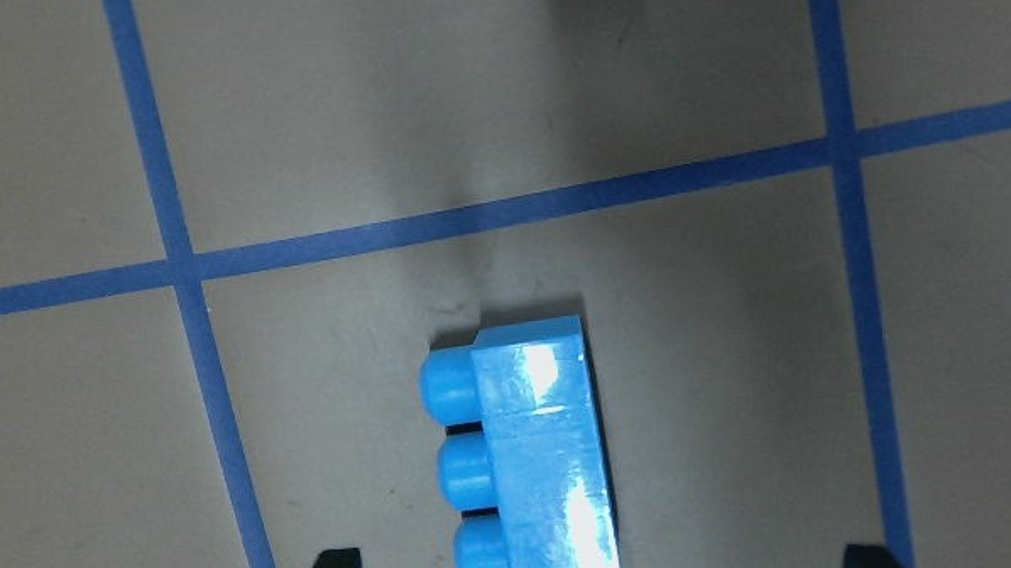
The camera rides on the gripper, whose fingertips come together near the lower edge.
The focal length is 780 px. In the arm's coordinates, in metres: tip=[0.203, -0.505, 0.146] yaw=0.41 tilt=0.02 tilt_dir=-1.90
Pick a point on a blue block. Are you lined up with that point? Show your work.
Blue block: at (533, 477)
Where the gripper would land: (590, 415)
Offset right in the image ~ -0.019 m
Offset up in the image ~ -0.021 m
Image right, in the arm's axes = (cos(yaw), sin(yaw)) = (cos(0.41), sin(0.41)) = (0.917, 0.399)
Image up, in the arm's axes = (-sin(yaw), cos(yaw)) = (-0.399, 0.917)
Move = offset right * image right + offset up * image up = -0.019 * (0.917, 0.399) + (-0.021) * (-0.399, 0.917) = (-0.009, -0.027) m
New position = tip + move = (0.203, -0.505) + (-0.009, -0.027) = (0.194, -0.532) m
Distance to move = sqrt((-0.009)**2 + (-0.027)**2) = 0.028 m
Lined up (within 0.02 m)? 0.028 >= 0.02, so no
